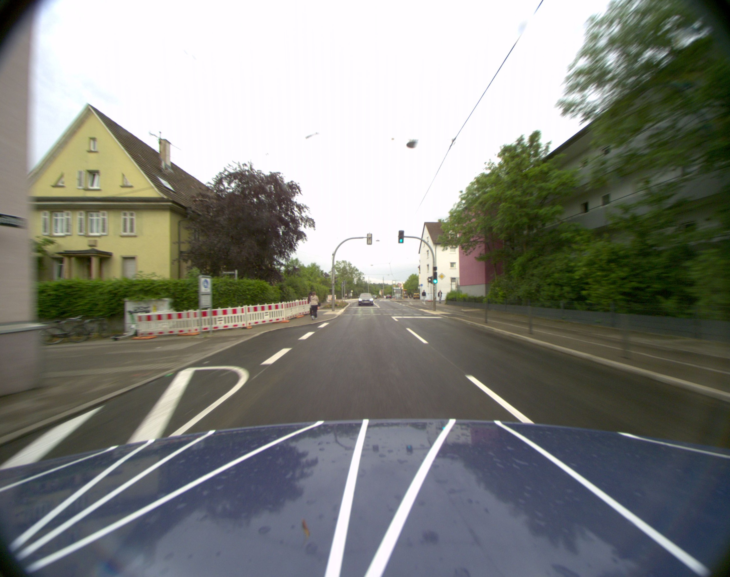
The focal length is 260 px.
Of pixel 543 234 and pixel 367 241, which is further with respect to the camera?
pixel 367 241

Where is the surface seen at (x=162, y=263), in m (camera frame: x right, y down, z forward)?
(-13.75, -1.88, 17.28)

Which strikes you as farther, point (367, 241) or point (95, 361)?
point (367, 241)

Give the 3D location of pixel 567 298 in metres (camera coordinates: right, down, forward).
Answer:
(10.22, 0.35, 13.06)

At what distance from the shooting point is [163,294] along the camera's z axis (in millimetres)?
12742

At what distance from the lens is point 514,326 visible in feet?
37.2

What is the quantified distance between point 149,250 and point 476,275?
2623 centimetres

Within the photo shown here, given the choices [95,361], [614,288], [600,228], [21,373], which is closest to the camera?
[21,373]

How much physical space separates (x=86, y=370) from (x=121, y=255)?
14.8 meters

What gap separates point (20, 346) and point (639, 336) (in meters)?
16.3

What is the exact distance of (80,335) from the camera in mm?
11100

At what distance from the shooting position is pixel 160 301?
40.6 feet

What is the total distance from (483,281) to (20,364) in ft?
82.0

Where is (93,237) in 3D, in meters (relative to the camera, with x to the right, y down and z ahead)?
(-18.23, -3.62, 17.12)

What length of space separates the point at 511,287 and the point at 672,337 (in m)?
9.45

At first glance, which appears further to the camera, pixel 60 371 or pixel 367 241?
pixel 367 241

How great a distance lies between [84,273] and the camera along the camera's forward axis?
1720cm

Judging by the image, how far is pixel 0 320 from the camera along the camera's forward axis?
169 inches

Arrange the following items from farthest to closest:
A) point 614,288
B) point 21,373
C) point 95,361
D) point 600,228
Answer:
point 600,228, point 614,288, point 95,361, point 21,373

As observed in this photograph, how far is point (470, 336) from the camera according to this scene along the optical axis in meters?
9.40

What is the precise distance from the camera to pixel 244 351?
25.8ft

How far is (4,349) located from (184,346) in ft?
17.0

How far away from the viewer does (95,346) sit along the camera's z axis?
1042cm
